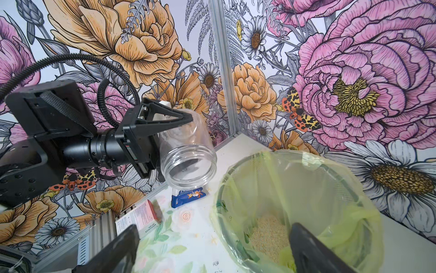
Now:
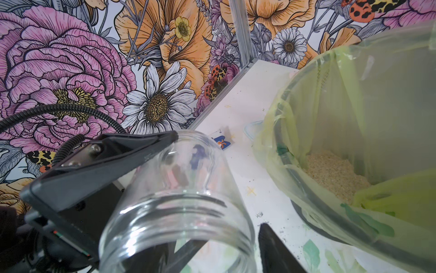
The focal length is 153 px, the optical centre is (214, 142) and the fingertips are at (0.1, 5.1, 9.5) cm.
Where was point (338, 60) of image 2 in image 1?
[264, 158]
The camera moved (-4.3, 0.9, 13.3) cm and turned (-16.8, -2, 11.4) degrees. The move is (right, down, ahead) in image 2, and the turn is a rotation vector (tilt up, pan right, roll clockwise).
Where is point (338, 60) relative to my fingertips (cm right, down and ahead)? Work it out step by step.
In image 1: (264, 158)
Lens distortion: small
Without the rotation = (264, 158) rotated by (16.8, 2, -11.4) degrees = (269, 102)
Disparity in x = 269 - 338 = -69 px
Pixels from centre = 269 - 214 = 55 px
Depth = (focal length × move right - pixels from centre × move ahead) / disparity = (153 × (-4.3) - 55 × 13.3) / (-69) = (-657.9 - 731.5) / (-69) = -1389.4 / (-69) = 20.1 cm
Right of the camera ≈ 16.4 cm
Down from the camera ≈ -10.1 cm
From the fingertips = (right, down, depth) - fingertips = (16.4, -10.1, 20.1) - (0.1, 5.1, 9.5) = (16.3, -15.2, 10.6) cm
Is that point where the fingertips would close? no
